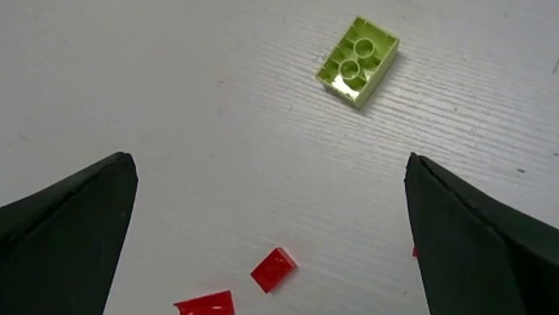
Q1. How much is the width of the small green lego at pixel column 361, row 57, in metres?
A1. 0.035 metres

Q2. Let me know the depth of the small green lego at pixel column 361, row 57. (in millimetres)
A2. 311 millimetres

